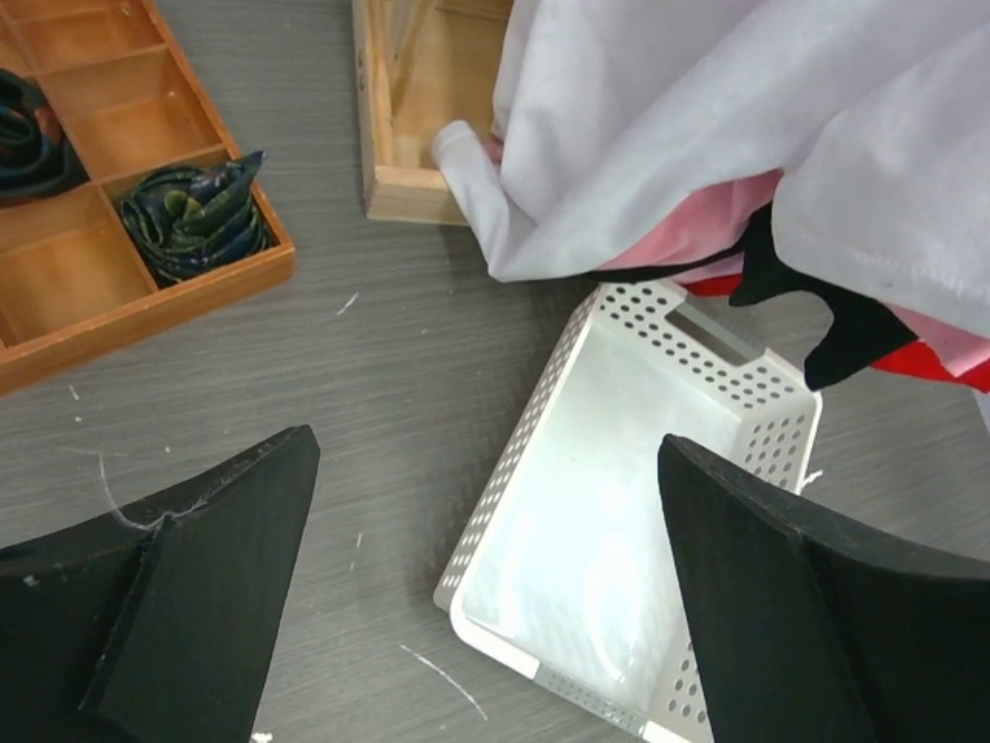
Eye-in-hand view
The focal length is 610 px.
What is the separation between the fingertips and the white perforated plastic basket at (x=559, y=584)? ~33.6 centimetres
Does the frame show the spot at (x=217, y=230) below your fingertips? no
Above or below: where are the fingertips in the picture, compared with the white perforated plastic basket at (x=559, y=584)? above
